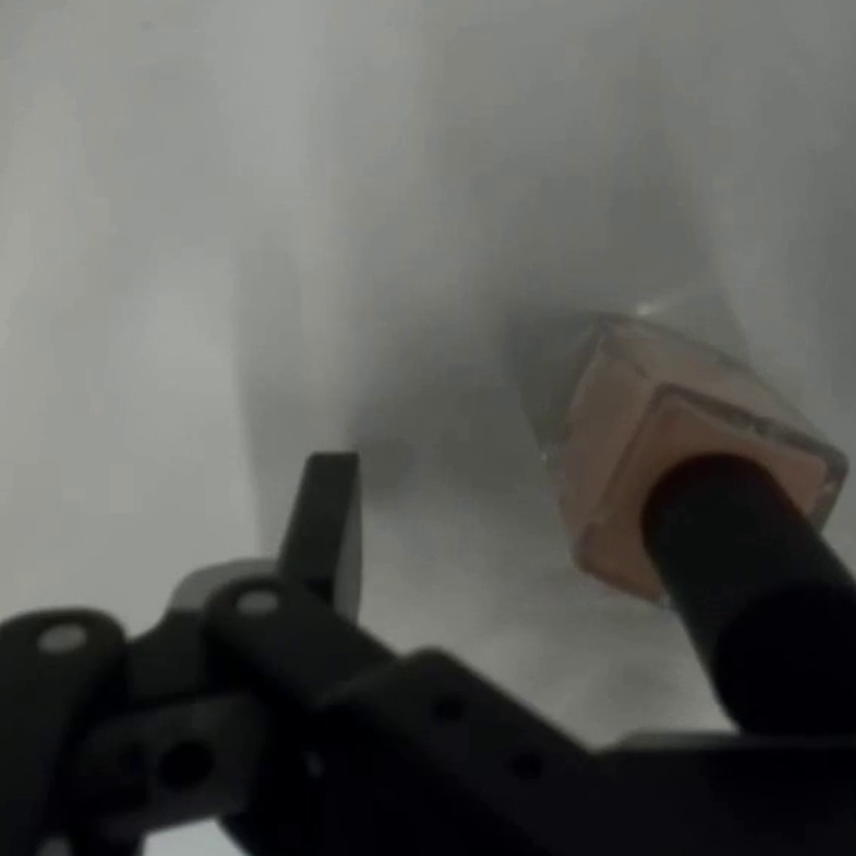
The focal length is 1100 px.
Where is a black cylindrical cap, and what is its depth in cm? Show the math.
Pixel: (795, 642)
Opposite edges: (691, 637), (842, 562)
Size in pixels = √((842 − 691)² + (637 − 562)²) = 169 px
Actual size ≈ 1.6 cm
Depth = focal length × actual size ÷ size in pixels = 1100 × 1.6 ÷ 169 = 10.4 cm
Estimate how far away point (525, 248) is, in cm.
17.0
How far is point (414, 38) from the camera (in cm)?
16.2
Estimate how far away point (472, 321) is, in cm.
17.3
